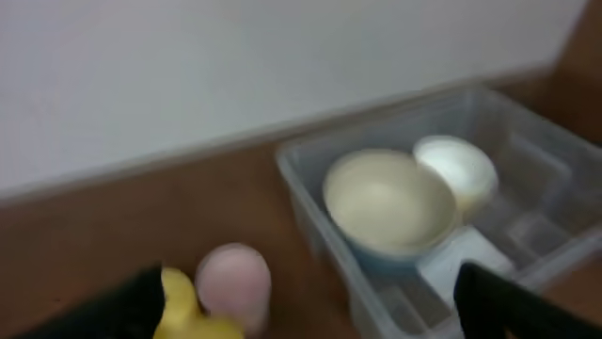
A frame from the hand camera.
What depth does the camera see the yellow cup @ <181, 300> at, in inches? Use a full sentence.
The camera is separated from the yellow cup @ <181, 300> by 12.6in.
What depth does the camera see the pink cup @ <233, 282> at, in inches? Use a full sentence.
The camera is separated from the pink cup @ <233, 282> by 13.4in.
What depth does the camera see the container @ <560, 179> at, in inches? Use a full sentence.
The camera is separated from the container @ <560, 179> by 17.0in.
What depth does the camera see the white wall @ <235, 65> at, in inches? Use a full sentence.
The camera is separated from the white wall @ <235, 65> by 20.8in.
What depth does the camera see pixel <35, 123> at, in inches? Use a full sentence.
The camera is separated from pixel <35, 123> by 18.6in.
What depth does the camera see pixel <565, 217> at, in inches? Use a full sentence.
The camera is separated from pixel <565, 217> by 17.8in.
